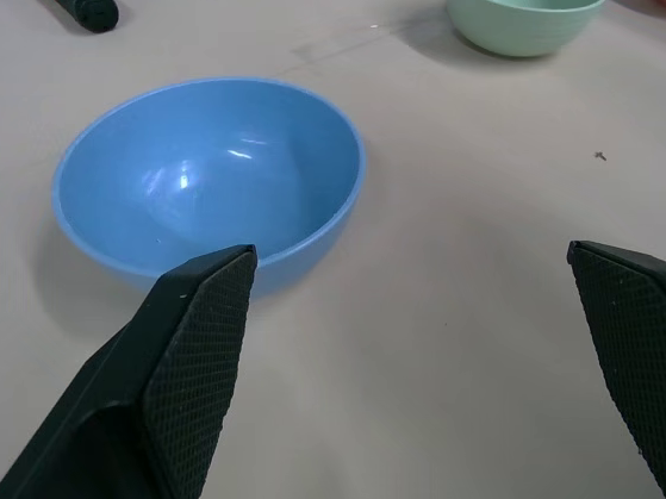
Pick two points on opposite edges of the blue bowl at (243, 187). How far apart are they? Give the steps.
Actual size ≈ 13.6 cm
Endpoints: (55, 173), (358, 196)
Size in pixels = sqrt((358 - 55)^2 + (196 - 173)^2) = 304 px
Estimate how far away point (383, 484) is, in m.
0.173
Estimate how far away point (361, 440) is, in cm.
18.4
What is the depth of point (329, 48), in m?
0.399
